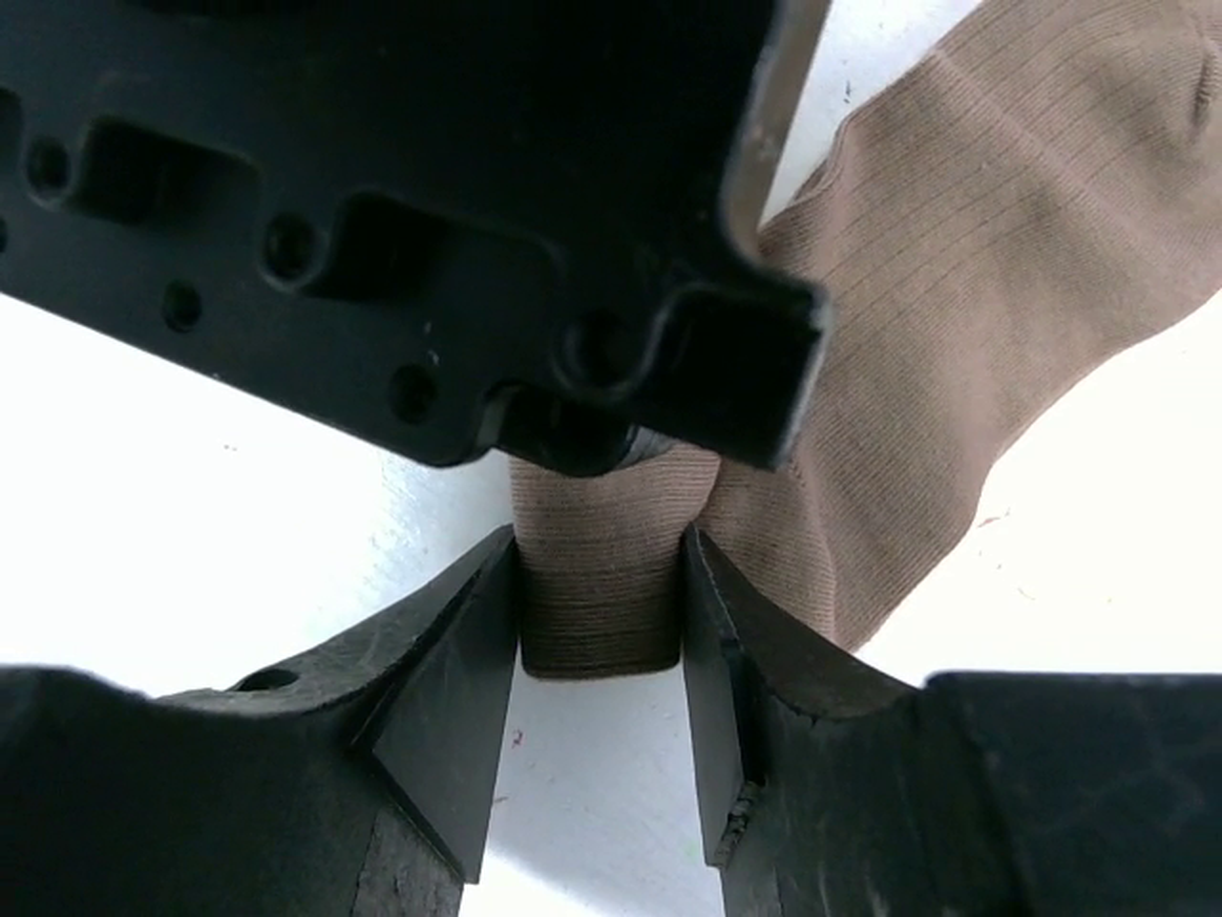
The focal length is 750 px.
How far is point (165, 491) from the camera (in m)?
0.143
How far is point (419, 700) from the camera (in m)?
0.078
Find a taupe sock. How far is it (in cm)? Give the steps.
Position in the image: (1007, 220)
Edges: (770, 228), (996, 458)
Apparent span = sqrt((996 - 770)^2 + (458 - 228)^2) = 322 px
Actual span: about 6.9 cm
Distance from the camera = focal length * actual span / apparent span = 750 * 6.9 / 322 = 16.1 cm
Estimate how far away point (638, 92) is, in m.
0.036
